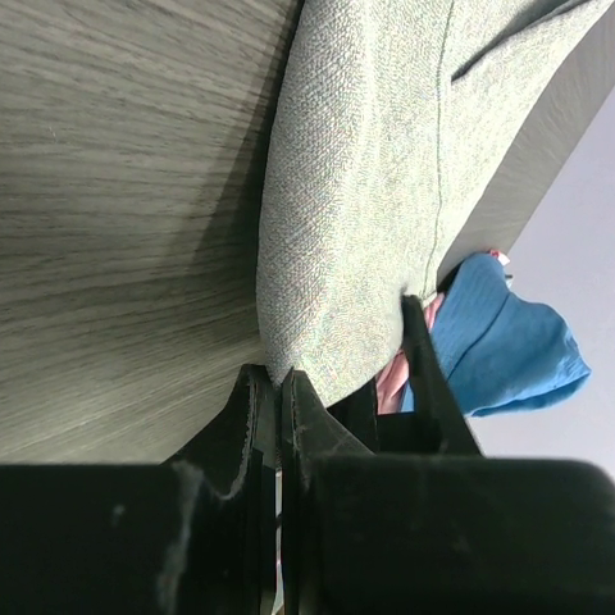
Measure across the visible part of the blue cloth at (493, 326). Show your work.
True size ~ 15.4 cm
Opposite edges: (463, 265), (534, 408)
Apparent size = sqrt((534 - 463)**2 + (408 - 265)**2) = 160 px
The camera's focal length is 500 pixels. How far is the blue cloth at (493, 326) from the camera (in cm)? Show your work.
Depth = focal length * true size / apparent size = 500 * 15.4 / 160 = 48.1 cm
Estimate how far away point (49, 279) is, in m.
0.102
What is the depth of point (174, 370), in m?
0.163
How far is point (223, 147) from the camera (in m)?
0.122
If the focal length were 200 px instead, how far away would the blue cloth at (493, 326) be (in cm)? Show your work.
Depth = focal length * true size / apparent size = 200 * 15.4 / 160 = 19.2 cm
